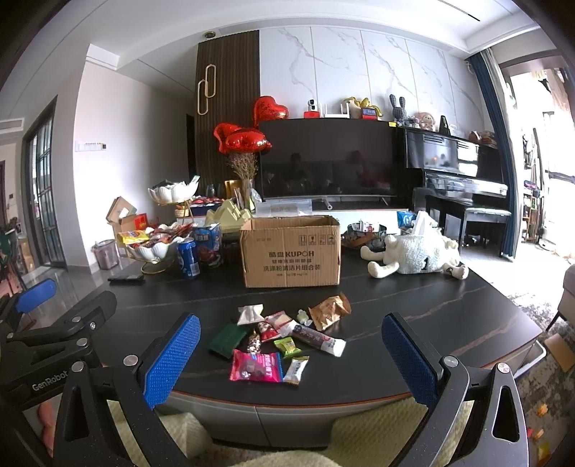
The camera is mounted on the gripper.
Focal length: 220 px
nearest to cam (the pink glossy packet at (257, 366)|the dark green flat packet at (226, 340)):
pink glossy packet
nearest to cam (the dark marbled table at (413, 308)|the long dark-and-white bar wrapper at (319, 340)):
long dark-and-white bar wrapper
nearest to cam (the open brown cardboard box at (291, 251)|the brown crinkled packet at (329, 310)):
brown crinkled packet
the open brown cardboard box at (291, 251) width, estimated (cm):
23.1
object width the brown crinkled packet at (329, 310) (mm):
48
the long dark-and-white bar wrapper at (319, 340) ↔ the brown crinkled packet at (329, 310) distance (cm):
6.8
